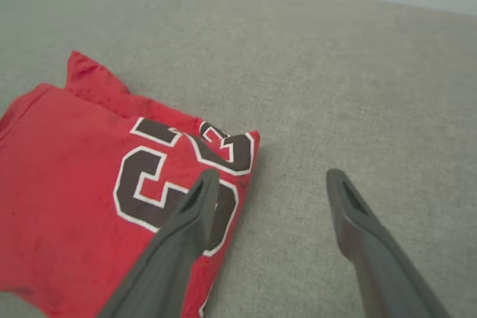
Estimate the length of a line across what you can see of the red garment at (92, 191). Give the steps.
True span: about 16.8 cm
Edges: (41, 309), (135, 95)
Apparent span = sqrt((135 - 41)^2 + (309 - 95)^2) = 234 px
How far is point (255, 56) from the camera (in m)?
0.279
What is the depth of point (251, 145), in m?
0.184
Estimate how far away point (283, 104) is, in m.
0.238
